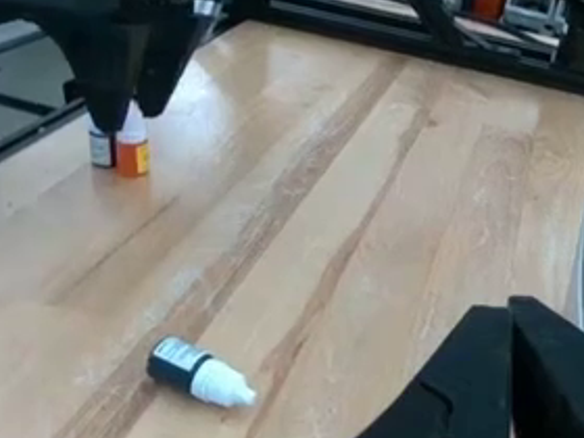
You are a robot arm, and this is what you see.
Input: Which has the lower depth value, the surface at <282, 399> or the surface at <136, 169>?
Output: the surface at <282, 399>
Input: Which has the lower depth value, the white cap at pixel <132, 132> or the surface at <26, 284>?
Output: the surface at <26, 284>
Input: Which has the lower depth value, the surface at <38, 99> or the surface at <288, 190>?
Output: the surface at <288, 190>
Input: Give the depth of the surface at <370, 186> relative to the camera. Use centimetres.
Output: 46.8 centimeters
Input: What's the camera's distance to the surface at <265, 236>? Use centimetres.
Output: 41.3 centimeters
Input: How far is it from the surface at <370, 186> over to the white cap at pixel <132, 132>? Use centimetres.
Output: 15.5 centimeters
